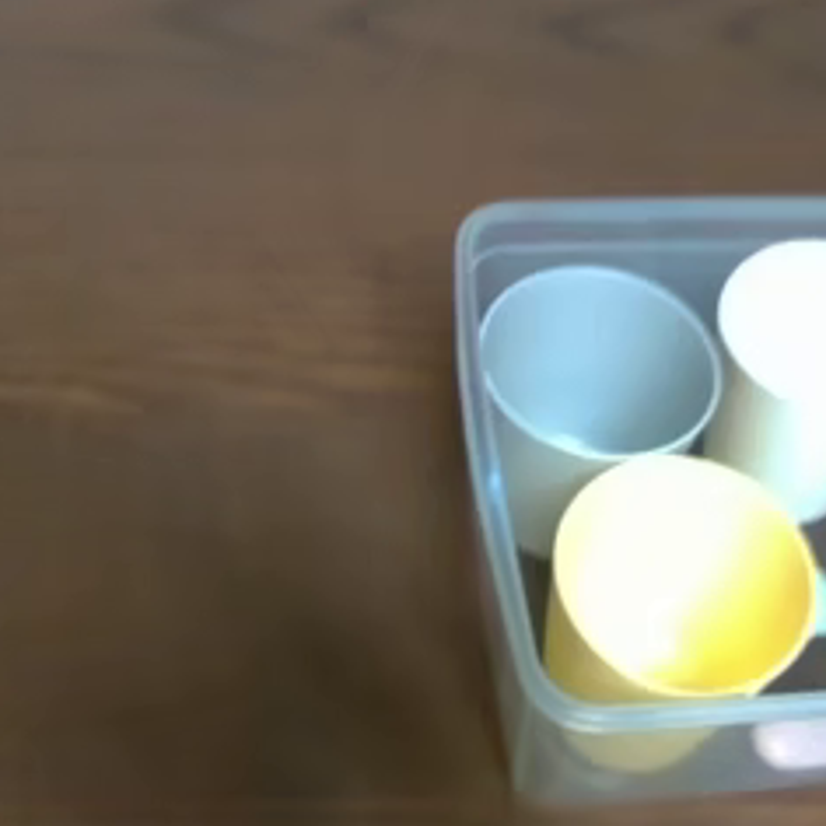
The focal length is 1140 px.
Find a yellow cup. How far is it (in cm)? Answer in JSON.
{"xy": [684, 607], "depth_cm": 34.6}
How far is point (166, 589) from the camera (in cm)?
39.5
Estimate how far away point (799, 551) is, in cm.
32.5
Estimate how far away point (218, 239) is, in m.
0.484
